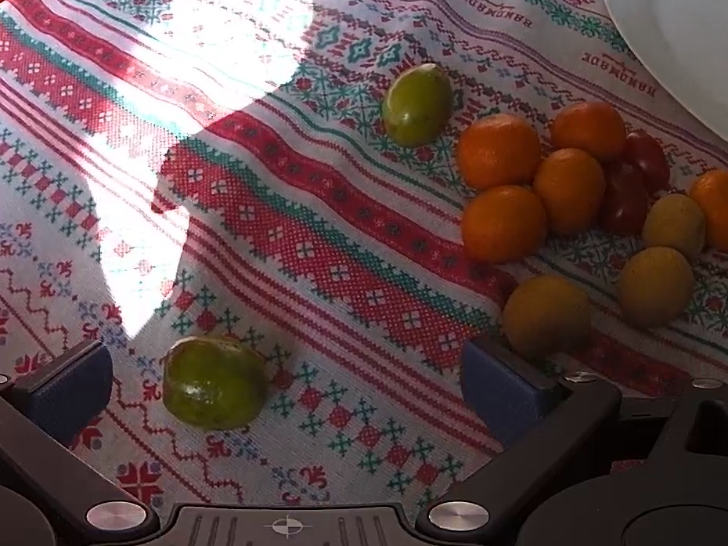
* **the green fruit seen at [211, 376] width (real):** 3.0 cm
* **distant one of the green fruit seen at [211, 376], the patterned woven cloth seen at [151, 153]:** the patterned woven cloth
